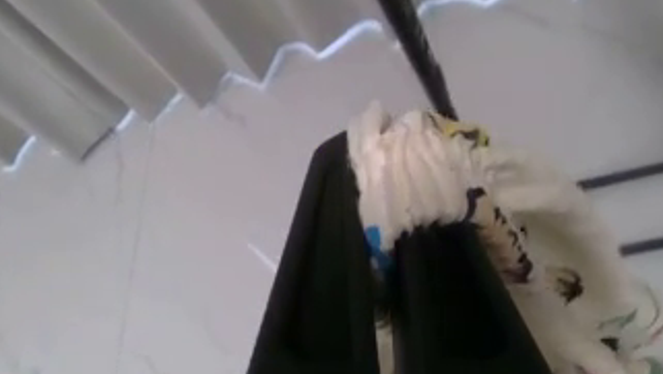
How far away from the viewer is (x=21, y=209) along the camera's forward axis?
69.13 inches

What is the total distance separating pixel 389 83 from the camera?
151.0cm

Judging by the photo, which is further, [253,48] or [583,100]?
[253,48]

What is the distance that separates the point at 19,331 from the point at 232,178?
2.093 feet

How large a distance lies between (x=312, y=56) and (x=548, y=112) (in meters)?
0.584

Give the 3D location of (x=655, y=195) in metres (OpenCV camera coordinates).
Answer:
(0.566, 0.014, 1.176)

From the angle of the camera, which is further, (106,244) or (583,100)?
(106,244)

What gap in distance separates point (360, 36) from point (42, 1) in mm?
720

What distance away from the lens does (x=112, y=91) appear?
1646 millimetres

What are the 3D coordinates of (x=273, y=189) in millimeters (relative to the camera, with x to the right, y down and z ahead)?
(-130, 5, 1495)

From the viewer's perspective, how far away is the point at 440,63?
4.858ft

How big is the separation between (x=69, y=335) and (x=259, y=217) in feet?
1.724

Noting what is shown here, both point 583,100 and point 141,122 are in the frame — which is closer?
point 583,100

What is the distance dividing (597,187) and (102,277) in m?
1.102

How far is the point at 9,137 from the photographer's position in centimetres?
179.8

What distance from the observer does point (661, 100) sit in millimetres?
1255

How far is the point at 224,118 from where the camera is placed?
5.385 ft

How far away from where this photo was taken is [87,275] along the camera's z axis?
157.7cm

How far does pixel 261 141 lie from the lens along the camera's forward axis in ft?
5.142

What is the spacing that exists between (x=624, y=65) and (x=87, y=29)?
1.142m

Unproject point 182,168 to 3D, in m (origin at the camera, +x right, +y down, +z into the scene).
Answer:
(-0.364, -0.045, 1.620)
